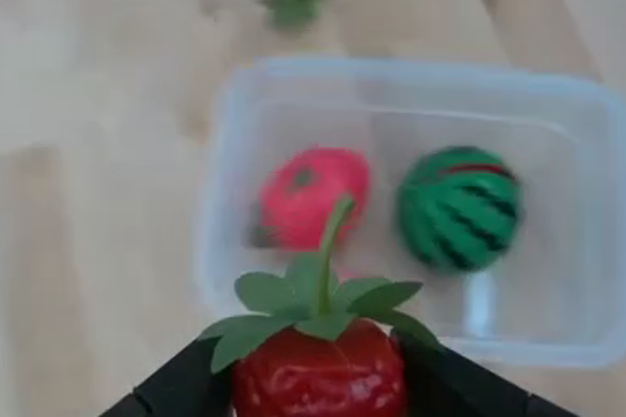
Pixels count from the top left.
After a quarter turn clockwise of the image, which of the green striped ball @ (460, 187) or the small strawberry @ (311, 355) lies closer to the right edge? the green striped ball
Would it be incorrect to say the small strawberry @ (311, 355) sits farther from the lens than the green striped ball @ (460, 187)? yes
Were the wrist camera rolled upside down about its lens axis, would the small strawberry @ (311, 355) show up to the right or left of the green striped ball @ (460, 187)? right
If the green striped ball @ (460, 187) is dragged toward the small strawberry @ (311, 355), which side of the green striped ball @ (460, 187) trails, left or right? right
